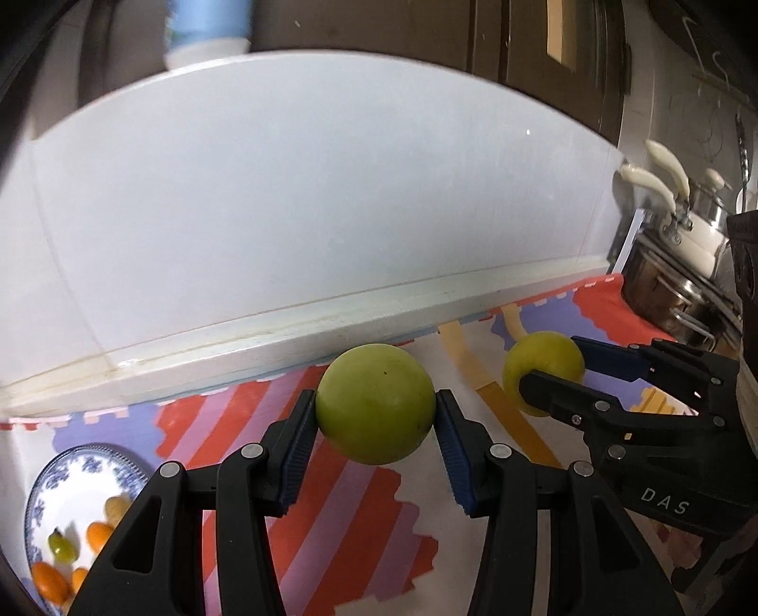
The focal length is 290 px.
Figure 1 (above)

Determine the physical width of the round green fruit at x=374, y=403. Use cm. about 4.5 cm
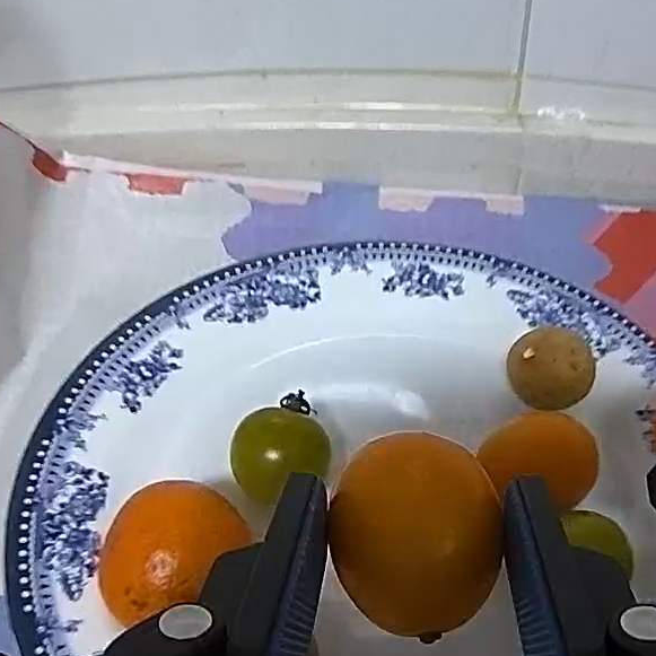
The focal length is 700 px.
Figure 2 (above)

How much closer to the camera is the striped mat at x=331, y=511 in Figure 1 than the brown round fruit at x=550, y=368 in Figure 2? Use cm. 5.4 cm
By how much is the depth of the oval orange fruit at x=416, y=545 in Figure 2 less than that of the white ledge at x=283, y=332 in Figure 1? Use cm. 11.9 cm
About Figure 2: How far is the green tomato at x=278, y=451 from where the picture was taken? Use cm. about 18.3 cm
